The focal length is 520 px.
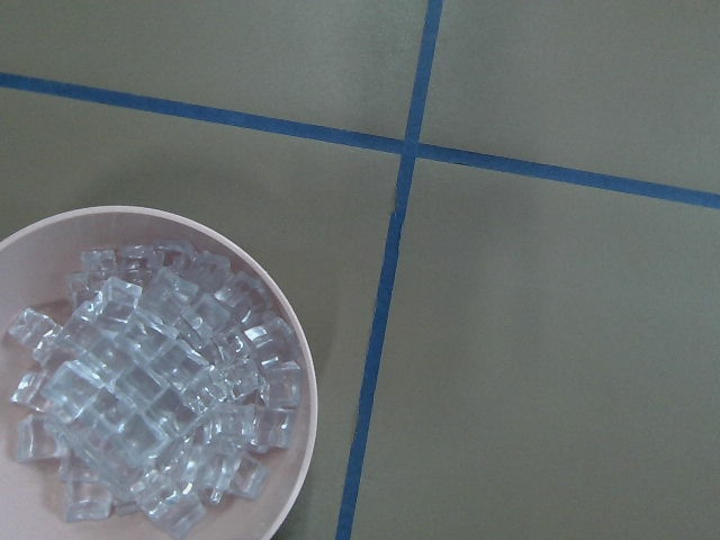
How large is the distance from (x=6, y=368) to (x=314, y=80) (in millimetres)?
265

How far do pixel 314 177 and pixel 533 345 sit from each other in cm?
19.0

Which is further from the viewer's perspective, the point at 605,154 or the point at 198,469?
the point at 605,154

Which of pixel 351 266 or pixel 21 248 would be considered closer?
pixel 21 248

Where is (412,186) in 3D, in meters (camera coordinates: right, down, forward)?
(0.035, -0.057, 0.359)

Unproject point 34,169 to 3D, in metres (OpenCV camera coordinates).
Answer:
(-0.225, -0.068, 0.357)

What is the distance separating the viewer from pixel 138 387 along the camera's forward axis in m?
0.294

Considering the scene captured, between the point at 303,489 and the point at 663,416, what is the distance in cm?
25.2

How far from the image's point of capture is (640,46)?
0.362 meters

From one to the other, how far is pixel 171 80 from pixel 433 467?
0.321 metres

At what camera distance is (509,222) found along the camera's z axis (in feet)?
1.177

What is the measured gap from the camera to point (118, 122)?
0.358 m

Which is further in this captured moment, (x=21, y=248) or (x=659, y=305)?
(x=659, y=305)

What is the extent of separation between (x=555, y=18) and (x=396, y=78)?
11.8 cm

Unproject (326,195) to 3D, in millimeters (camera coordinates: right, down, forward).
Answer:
(-24, -50, 358)

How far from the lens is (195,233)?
0.890ft

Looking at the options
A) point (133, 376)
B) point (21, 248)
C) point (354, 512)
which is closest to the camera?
point (21, 248)

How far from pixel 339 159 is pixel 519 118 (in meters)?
0.128

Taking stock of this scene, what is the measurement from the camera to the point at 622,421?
357 millimetres

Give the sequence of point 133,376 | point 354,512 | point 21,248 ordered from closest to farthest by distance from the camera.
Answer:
point 21,248 < point 133,376 < point 354,512

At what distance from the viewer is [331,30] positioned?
0.360 metres

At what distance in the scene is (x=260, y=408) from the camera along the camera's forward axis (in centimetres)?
30.6

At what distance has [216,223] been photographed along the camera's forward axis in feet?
1.174
